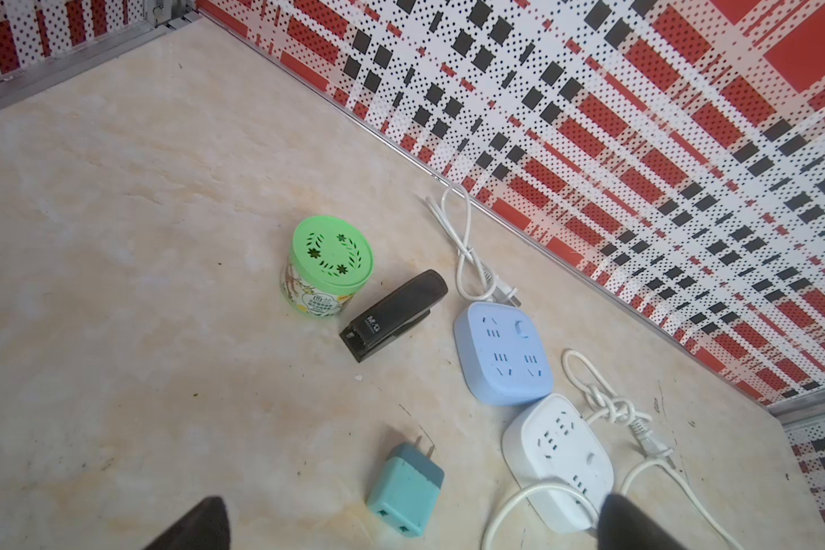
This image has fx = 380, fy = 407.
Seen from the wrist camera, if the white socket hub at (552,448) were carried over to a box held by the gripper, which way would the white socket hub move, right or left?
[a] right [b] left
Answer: b
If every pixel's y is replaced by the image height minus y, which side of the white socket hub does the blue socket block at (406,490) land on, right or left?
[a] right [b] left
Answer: b
